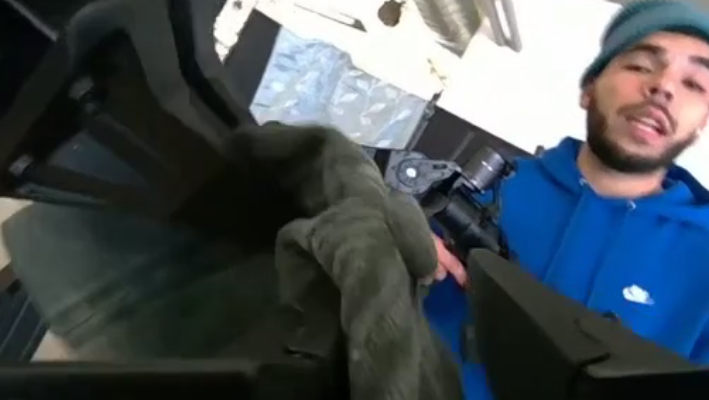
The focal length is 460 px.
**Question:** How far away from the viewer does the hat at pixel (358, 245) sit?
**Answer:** ~0.098 m

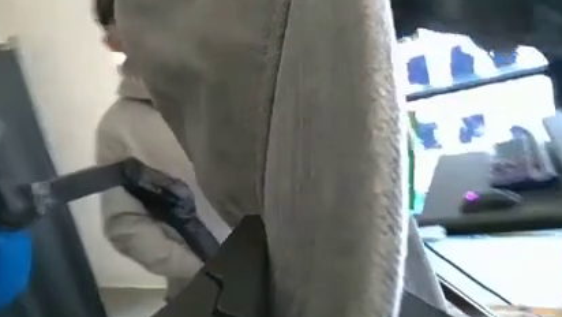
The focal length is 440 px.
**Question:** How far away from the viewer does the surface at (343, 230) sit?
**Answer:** ~0.072 m

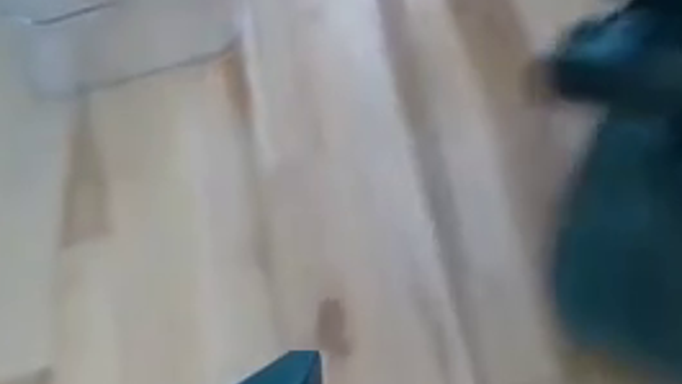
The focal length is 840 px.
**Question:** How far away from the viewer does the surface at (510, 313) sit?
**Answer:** ~0.435 m

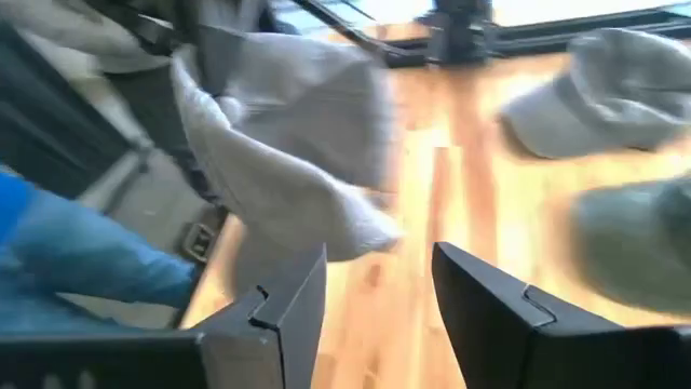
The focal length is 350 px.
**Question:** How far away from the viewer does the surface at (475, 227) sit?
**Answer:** ~0.462 m

